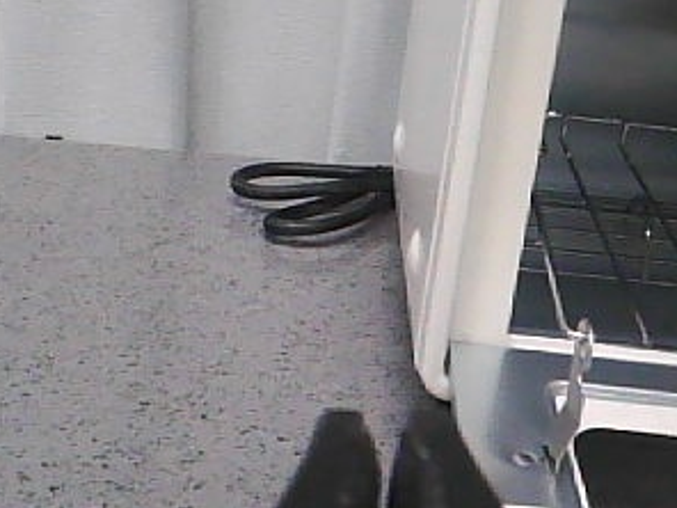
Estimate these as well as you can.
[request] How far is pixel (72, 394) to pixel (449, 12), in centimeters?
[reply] 18.0 cm
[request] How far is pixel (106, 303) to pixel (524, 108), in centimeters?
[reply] 20.7 cm
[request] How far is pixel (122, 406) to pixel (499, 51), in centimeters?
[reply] 17.7 cm
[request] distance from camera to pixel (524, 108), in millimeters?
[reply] 318 mm
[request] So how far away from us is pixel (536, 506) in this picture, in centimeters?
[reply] 28.7 cm
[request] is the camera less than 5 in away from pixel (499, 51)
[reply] No
